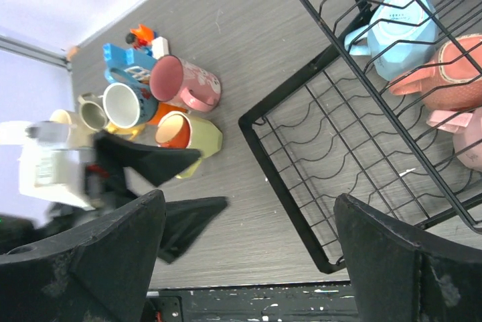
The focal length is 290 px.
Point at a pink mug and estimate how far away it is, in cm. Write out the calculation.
Location: (184, 85)
Edges: (151, 72), (219, 99)
Span in the image = √((219 - 151)² + (99 - 72)²) = 73 px
True span ≈ 13.5 cm
Depth = focal length × true span / span in the image = 290 × 13.5 / 73 = 53.6 cm
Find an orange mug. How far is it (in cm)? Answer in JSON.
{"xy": [456, 97], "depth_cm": 31.9}
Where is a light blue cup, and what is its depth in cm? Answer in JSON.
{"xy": [407, 55], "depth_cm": 33.1}
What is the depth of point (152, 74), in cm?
53.3
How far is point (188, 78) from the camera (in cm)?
50.7
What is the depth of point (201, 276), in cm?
61.3
